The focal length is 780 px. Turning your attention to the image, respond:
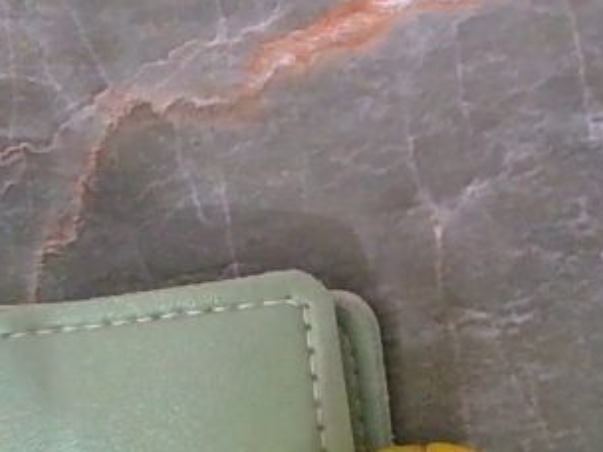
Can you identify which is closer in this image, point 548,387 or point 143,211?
point 548,387

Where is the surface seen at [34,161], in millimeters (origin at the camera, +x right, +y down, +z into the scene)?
(-36, -9, 114)

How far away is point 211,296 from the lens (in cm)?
9.1

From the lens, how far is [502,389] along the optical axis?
0.292 feet

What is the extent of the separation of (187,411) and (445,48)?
0.164 feet

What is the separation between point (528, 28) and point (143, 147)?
5.3 centimetres

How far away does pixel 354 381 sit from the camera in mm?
94

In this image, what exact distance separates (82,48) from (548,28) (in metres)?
0.062

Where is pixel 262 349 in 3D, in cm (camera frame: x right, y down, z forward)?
(-0.4, 1.4, 8.9)

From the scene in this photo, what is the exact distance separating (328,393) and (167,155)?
0.126 feet

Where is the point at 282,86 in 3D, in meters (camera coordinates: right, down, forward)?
(-0.002, -0.017, 0.096)

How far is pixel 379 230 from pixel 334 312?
0.45 inches

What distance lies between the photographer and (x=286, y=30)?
95 mm

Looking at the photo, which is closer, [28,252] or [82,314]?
[82,314]

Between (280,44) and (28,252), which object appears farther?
(28,252)

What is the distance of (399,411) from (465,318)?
1.5cm

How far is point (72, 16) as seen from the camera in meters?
0.109

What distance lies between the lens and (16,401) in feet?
0.311

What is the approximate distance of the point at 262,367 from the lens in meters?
0.089

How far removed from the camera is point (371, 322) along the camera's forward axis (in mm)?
94

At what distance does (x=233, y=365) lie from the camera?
8.9 cm
